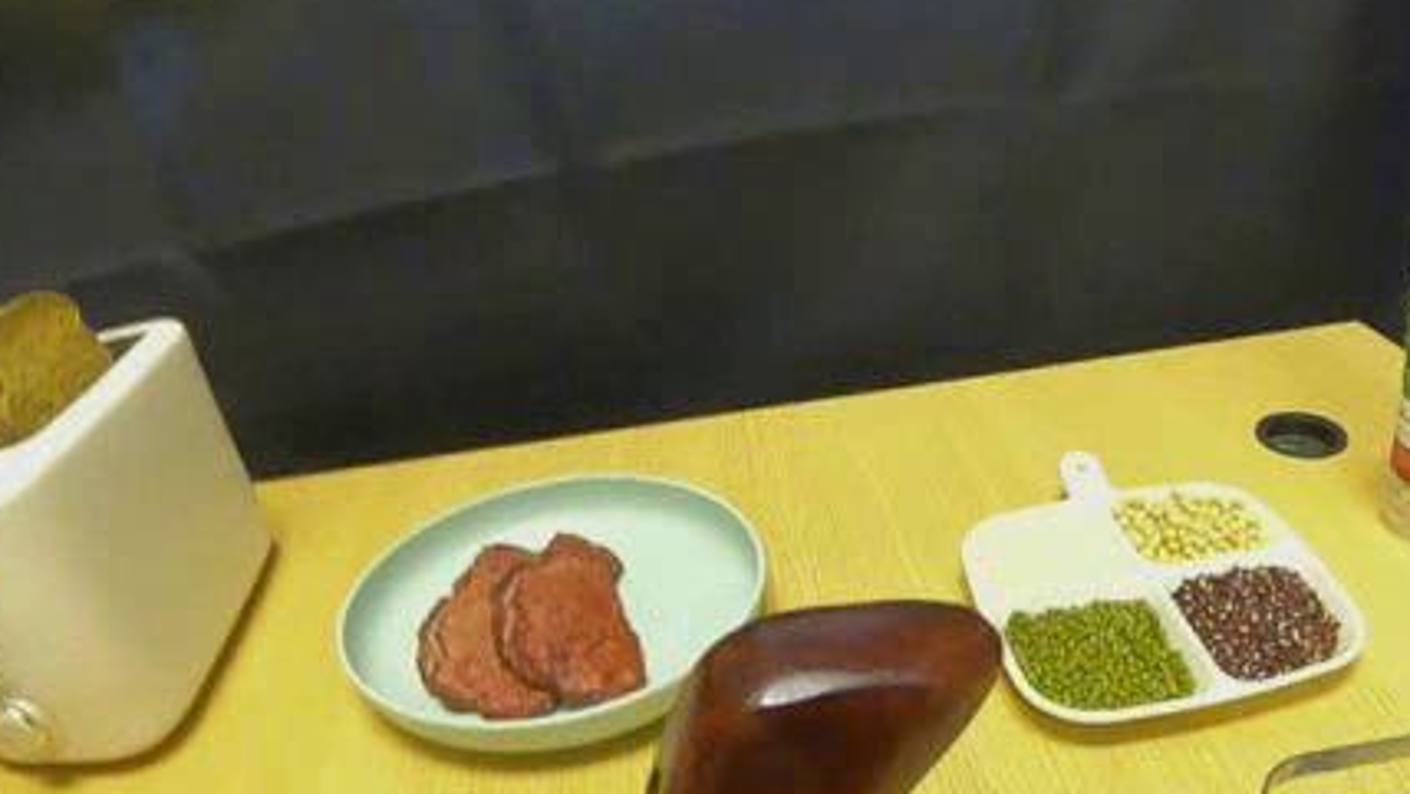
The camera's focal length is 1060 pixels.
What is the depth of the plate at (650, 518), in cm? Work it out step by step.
Actual size ≈ 21.3 cm
Opposite edges: (341, 644), (765, 583)
Size in the image = √((765 - 341)² + (644 - 583)²) = 428 px
Distance from the camera = focal length · actual size / size in the image = 1060 · 21.3 / 428 = 52.8 cm
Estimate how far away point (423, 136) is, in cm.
72.3
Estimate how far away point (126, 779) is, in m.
0.437
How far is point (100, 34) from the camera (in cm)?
66.2
